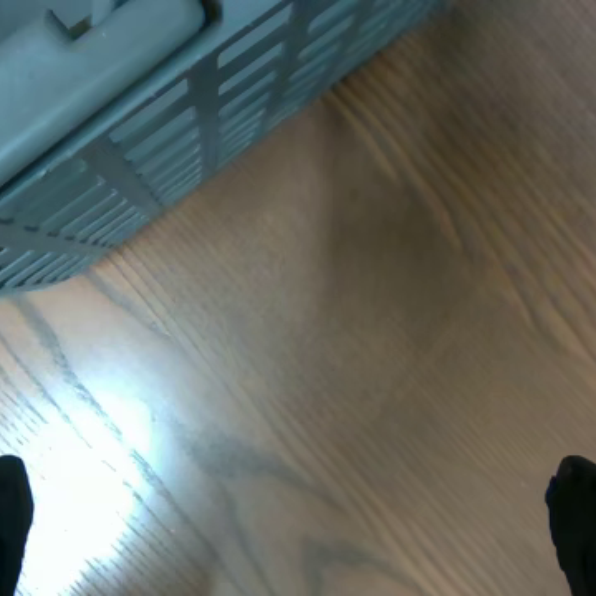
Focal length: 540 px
[INFO] the grey basket near <55, 123> lateral offset from jaws: Left by 3.4 cm
